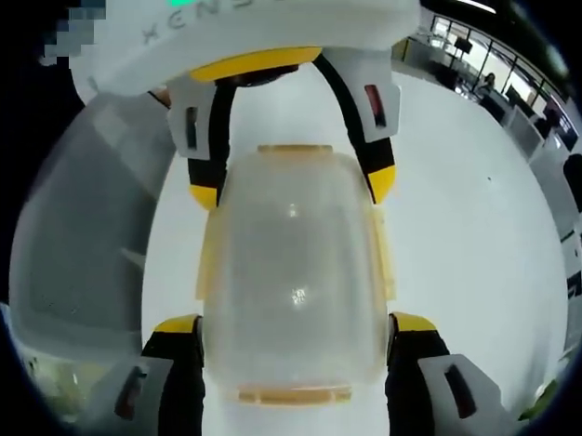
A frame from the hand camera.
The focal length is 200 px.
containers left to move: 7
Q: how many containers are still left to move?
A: 7 containers
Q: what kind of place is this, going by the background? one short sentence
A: It looks like an indoor office or lab space with large windows.
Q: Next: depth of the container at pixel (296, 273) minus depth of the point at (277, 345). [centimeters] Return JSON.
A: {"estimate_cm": 2.5}
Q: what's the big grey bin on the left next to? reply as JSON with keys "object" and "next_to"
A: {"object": "grey bin", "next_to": "white table"}
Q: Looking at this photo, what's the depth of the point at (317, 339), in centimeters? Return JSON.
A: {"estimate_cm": 11.7}
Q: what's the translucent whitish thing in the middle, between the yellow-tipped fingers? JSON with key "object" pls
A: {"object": "plastic container"}
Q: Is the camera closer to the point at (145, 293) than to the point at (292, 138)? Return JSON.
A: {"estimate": true}
